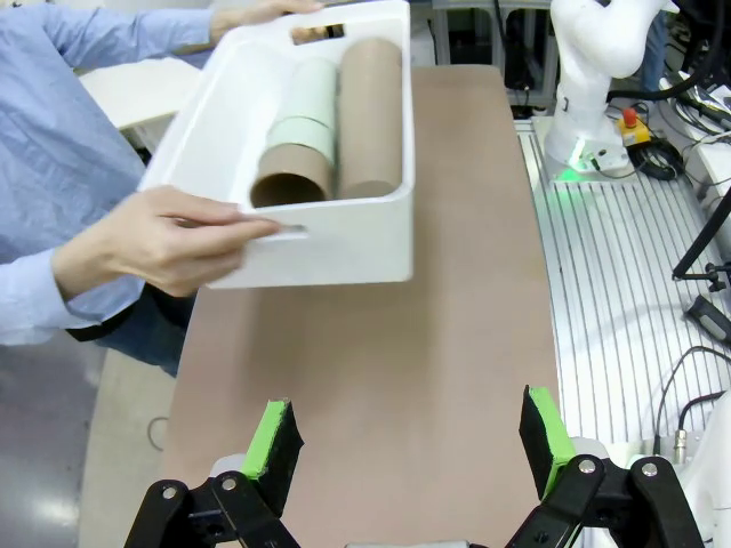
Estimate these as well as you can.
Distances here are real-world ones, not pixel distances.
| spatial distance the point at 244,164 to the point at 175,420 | 41.8 cm. |
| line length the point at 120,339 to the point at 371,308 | 54.7 cm. |
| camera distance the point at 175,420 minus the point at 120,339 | -16.6 cm. |
